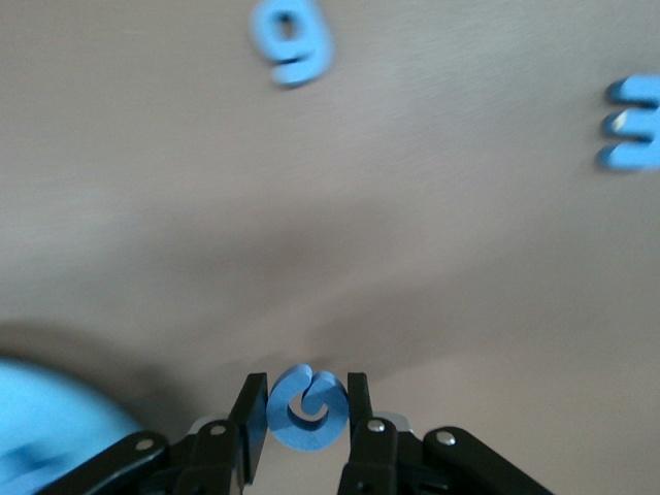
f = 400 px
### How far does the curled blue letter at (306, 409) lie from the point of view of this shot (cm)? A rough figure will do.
15 cm

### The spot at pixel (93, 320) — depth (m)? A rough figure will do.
0.19 m

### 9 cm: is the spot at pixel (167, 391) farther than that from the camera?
Yes

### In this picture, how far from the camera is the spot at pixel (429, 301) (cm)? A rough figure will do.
19 cm

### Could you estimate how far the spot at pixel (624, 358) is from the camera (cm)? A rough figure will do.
20 cm

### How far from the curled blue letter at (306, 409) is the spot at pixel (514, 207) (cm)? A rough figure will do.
13 cm

